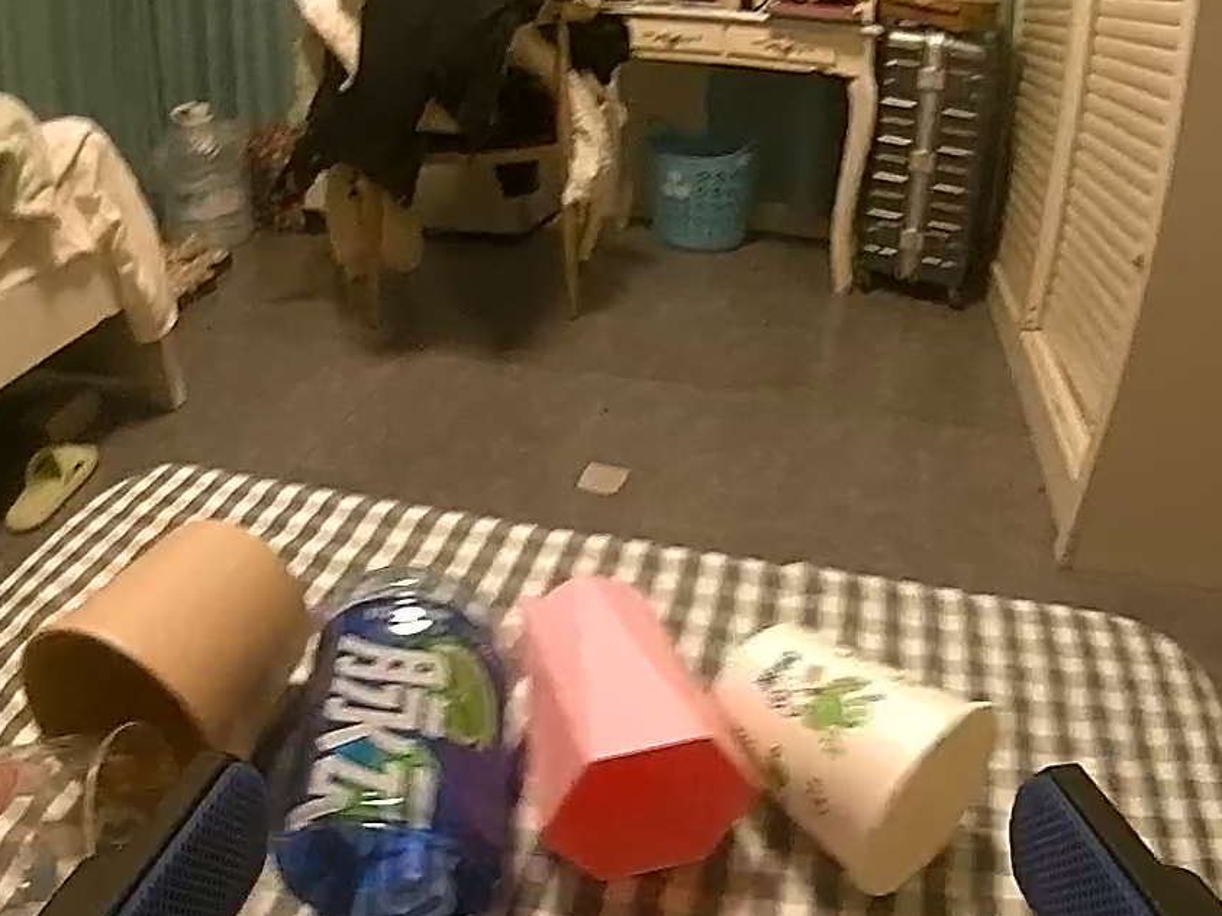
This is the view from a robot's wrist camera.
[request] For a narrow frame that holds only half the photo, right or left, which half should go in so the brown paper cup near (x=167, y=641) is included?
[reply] left
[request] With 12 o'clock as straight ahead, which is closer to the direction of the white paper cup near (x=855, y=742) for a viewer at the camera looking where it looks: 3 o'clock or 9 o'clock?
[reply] 3 o'clock
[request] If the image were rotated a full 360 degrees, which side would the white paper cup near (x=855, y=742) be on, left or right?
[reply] right
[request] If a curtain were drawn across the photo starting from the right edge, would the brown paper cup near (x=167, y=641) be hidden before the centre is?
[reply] no
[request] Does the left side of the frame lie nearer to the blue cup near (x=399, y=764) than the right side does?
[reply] yes
